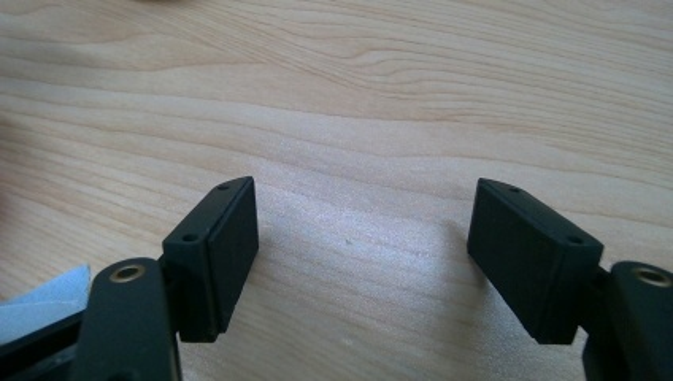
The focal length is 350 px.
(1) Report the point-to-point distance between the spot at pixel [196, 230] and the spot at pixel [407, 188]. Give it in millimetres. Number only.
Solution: 70
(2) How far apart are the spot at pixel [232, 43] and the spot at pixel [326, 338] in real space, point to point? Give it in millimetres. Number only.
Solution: 125
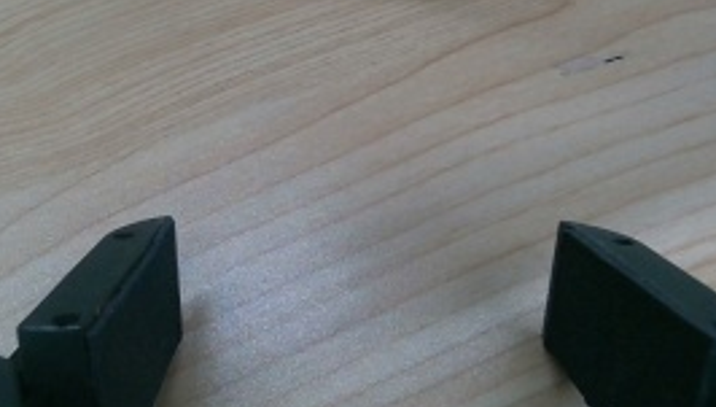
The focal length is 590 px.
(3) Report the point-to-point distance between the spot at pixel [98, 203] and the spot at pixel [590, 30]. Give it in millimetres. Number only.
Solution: 125
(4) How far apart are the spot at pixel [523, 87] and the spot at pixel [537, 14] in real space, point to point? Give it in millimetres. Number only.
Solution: 26
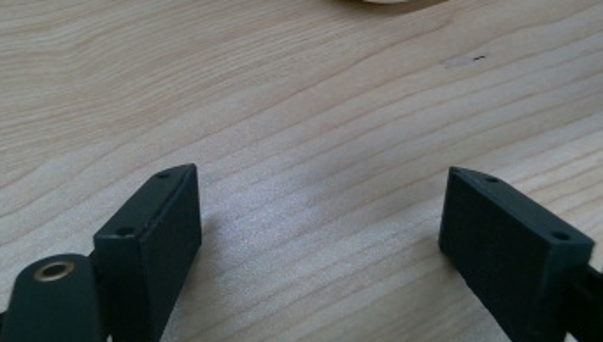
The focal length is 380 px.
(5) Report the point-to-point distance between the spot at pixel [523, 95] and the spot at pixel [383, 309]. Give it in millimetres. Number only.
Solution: 92
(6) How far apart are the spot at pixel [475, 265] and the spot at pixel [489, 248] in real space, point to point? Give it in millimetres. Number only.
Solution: 7
